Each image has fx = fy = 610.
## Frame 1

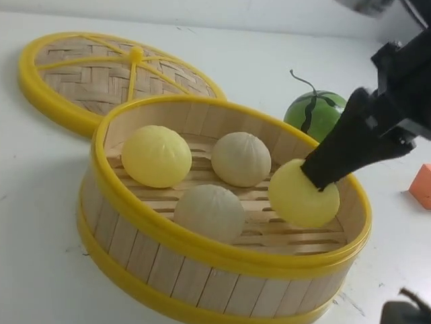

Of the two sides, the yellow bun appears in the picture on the right.
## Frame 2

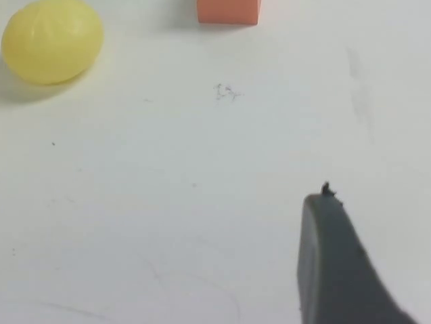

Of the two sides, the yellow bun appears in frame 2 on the left.
